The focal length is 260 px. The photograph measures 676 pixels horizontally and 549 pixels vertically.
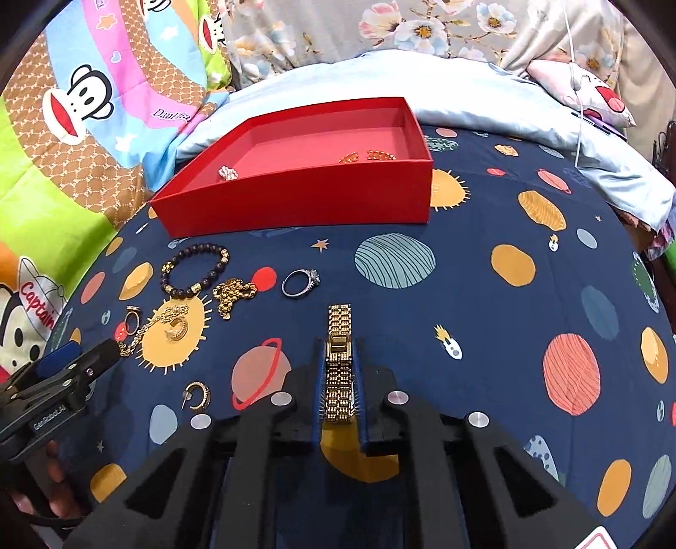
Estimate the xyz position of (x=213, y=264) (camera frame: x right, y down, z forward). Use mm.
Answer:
(-99, -16, 190)

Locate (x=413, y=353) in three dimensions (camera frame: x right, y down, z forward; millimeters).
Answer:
(37, 34, 122)

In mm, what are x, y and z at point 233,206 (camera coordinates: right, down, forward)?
(-82, -60, 185)

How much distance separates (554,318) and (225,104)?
2.955 feet

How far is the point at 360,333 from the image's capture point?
0.442 ft

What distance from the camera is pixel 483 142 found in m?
0.276

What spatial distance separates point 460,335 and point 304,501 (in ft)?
0.363

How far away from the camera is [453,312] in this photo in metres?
0.133

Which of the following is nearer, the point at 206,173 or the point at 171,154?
the point at 206,173

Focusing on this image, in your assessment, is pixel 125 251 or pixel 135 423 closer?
pixel 135 423

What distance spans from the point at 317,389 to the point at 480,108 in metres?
0.440

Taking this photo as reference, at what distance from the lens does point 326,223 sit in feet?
0.621

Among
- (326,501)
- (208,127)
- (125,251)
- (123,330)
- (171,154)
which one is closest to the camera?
(326,501)

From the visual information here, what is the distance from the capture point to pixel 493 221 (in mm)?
173

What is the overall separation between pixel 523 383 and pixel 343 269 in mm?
123

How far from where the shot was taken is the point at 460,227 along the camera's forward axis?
172 mm

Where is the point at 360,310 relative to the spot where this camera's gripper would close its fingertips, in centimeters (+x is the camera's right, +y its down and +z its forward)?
(1.0, -2.2, 1.4)

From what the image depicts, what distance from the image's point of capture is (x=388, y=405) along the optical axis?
0.069 m

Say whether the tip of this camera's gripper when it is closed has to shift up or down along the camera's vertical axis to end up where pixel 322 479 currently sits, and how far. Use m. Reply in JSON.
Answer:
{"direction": "down", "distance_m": 0.049}

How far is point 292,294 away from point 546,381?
15.4 centimetres

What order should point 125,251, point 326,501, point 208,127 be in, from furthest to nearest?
point 208,127, point 125,251, point 326,501

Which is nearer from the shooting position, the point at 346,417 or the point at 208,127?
the point at 346,417

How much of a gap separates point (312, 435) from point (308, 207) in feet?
0.499

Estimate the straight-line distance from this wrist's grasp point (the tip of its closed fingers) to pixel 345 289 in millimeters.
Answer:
41

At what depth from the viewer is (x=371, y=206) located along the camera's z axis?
0.172 m

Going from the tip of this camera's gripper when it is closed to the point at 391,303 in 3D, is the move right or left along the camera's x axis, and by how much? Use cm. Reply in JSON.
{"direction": "right", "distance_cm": 2.7}

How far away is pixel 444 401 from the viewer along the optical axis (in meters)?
0.104
